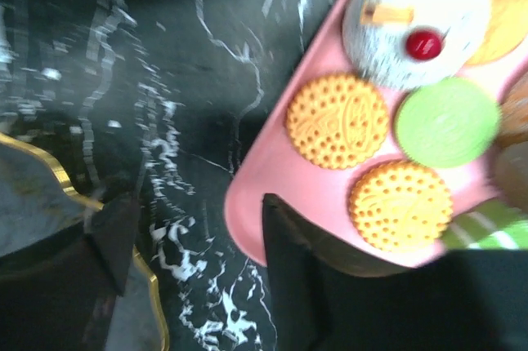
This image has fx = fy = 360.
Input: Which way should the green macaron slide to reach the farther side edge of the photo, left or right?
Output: left
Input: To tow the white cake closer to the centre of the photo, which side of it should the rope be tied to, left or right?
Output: left
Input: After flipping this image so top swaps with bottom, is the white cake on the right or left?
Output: right
